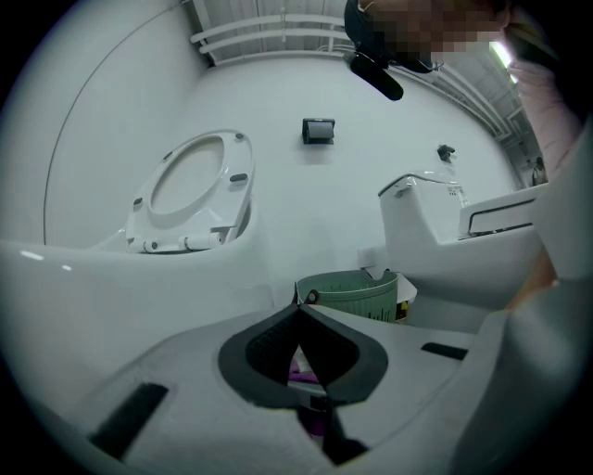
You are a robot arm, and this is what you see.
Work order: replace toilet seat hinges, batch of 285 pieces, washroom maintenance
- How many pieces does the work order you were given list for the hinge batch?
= The work order lists 285 pieces.
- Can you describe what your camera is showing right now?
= A fisheye view of a white-walled bathroom shows a toilet with its seat up, a green basket, white fixtures on the right, and a person whose face is blurred leaning in at the top.
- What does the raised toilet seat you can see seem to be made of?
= It seems to be made of white plastic.
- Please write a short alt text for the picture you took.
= Wide-angle view from a gripper in a white bathroom with a raised toilet seat and a green basket.
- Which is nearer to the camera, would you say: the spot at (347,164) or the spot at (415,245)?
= spot at (415,245)
